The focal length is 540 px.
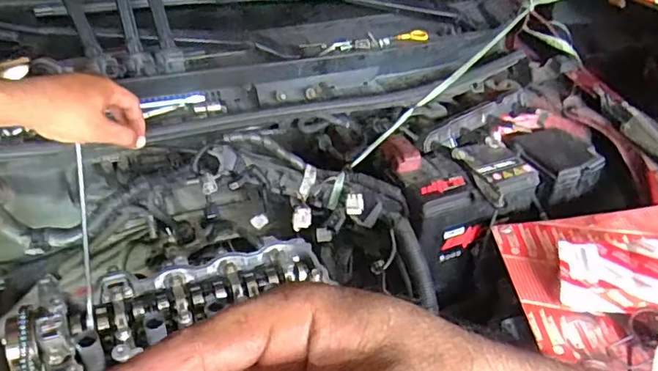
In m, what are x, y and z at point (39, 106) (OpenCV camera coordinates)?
(-0.294, -0.080, 0.551)

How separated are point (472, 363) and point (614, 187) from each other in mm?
950

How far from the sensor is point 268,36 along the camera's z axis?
916mm

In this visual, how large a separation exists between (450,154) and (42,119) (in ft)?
1.992

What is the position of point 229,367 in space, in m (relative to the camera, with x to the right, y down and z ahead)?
(-0.031, 0.057, 0.170)

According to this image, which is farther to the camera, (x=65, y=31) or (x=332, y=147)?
(x=332, y=147)

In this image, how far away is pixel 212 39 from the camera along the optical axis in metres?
0.864

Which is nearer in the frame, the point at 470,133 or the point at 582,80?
the point at 470,133

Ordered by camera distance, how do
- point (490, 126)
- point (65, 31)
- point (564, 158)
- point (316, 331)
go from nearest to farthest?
1. point (316, 331)
2. point (65, 31)
3. point (564, 158)
4. point (490, 126)

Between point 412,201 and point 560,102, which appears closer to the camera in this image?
point 412,201

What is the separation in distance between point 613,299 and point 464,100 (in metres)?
0.529

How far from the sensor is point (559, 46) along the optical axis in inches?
44.73

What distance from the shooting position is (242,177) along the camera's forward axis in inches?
32.82

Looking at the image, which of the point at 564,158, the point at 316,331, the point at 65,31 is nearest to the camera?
the point at 316,331

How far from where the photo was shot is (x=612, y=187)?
3.285 ft

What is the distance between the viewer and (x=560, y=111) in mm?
1105

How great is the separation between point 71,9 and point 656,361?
2.980 feet

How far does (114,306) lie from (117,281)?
3.8 cm

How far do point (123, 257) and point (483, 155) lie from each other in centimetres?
68.7

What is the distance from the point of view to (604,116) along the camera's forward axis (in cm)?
102.6

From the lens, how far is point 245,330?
17.4 centimetres

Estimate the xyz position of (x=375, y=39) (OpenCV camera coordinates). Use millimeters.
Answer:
(86, -269, 1003)

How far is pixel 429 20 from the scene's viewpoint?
3.459 feet
